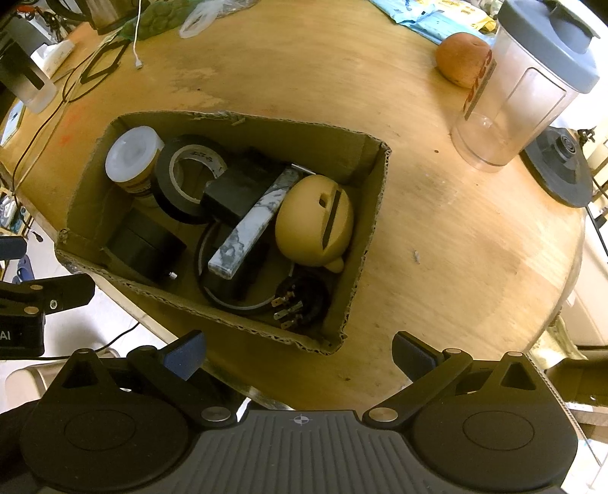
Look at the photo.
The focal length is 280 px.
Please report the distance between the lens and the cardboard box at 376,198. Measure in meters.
0.161
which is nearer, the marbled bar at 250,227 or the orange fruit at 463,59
marbled bar
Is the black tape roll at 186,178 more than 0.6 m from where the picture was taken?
no
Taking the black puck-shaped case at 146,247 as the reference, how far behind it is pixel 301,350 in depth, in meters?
0.035
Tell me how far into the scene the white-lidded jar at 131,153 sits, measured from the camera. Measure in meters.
0.192
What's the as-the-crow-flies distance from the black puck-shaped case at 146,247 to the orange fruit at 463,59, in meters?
0.380
